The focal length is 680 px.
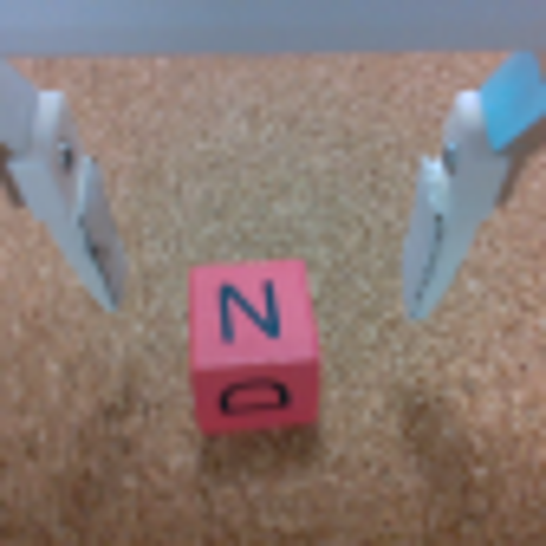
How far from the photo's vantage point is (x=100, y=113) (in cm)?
30.2

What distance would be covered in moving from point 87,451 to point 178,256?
78mm

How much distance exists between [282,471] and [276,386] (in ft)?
0.091

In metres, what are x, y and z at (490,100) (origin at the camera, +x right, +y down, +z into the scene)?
(0.042, -0.034, 0.136)

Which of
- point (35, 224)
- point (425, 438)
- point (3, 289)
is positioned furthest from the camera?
point (35, 224)

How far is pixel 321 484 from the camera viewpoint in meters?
0.194

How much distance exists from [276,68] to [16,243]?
0.489ft

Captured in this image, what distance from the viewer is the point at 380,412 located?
0.683 feet

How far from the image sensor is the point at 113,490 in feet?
0.633

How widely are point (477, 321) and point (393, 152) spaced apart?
0.294 feet

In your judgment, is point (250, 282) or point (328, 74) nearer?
point (250, 282)

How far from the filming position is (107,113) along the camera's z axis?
302 mm

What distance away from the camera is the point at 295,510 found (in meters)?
0.189

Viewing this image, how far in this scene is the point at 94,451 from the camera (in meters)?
0.200

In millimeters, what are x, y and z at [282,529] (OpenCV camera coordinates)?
(1, 69, 186)

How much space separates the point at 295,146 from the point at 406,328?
0.331 feet

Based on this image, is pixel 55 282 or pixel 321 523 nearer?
pixel 321 523

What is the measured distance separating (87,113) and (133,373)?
0.138m

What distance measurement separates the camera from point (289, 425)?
20.3cm

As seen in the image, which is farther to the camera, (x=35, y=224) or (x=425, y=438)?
(x=35, y=224)

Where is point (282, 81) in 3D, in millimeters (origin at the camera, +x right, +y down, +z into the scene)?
(1, -90, 319)

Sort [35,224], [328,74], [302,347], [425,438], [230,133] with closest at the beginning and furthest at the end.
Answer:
[302,347] → [425,438] → [35,224] → [230,133] → [328,74]

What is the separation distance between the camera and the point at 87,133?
0.293 meters
